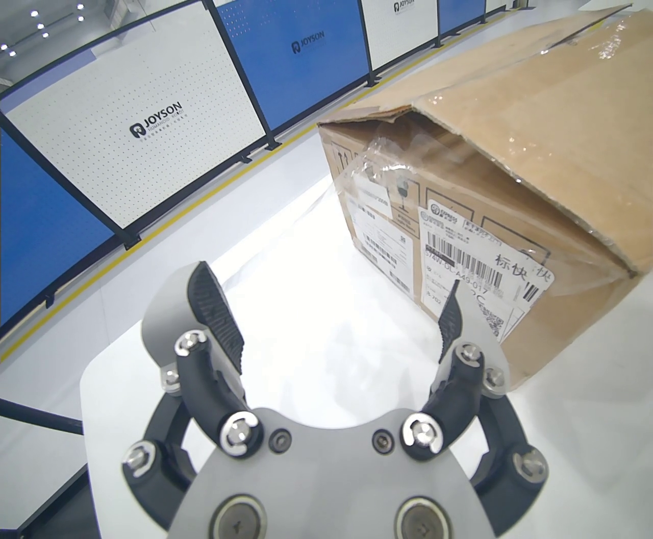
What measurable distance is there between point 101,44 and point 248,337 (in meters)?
2.253

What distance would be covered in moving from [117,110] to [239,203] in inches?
38.76

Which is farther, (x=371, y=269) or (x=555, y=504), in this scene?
(x=371, y=269)

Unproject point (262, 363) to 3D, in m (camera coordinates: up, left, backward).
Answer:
(-0.106, 0.079, -0.271)

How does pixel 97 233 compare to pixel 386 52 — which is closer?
pixel 97 233

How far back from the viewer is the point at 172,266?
5.173 ft

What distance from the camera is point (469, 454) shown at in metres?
0.176

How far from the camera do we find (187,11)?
152.5 cm

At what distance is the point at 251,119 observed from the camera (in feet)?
7.069

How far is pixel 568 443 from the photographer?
0.161 m

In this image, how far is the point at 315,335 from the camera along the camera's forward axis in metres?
0.275

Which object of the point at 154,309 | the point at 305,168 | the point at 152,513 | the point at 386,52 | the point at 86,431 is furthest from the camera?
the point at 386,52

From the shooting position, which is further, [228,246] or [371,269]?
[228,246]

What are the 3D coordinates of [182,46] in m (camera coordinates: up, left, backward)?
(1.585, 1.071, -1.605)

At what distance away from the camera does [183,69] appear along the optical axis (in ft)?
5.482

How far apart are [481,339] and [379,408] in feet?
0.532

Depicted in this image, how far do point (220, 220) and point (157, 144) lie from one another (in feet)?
2.529

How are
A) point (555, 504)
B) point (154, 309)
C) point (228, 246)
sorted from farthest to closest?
point (228, 246) > point (555, 504) > point (154, 309)

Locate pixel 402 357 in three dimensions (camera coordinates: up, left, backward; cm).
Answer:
(-8.5, -6.7, -23.5)

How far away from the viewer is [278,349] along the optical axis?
0.276 m

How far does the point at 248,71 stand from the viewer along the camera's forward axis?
1958 mm

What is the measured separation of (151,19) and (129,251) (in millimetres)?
1614

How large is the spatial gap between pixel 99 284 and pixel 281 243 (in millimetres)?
2078
